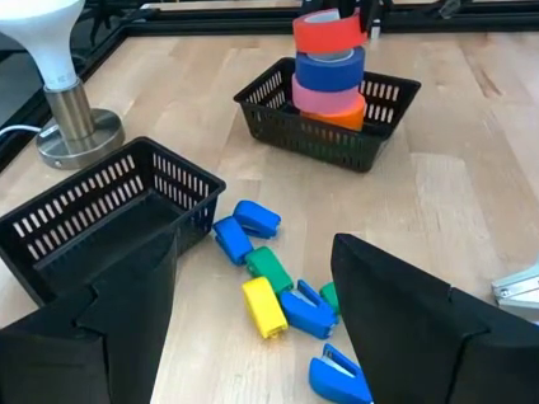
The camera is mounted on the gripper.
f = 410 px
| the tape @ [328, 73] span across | 0.031 meters |
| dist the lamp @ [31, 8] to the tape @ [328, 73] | 0.269 meters |
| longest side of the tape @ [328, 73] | 0.058 meters |
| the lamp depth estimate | 0.361 meters |
